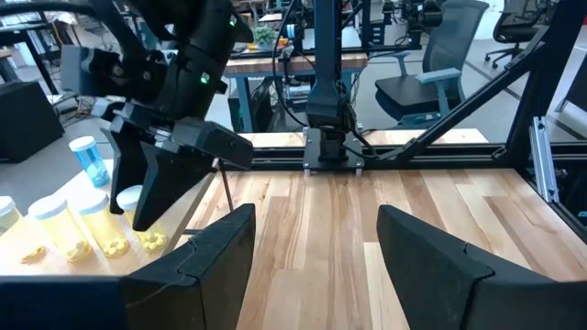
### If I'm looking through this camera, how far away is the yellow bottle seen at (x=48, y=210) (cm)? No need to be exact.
25 centimeters

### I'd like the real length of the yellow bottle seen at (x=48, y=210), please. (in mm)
66 millimeters

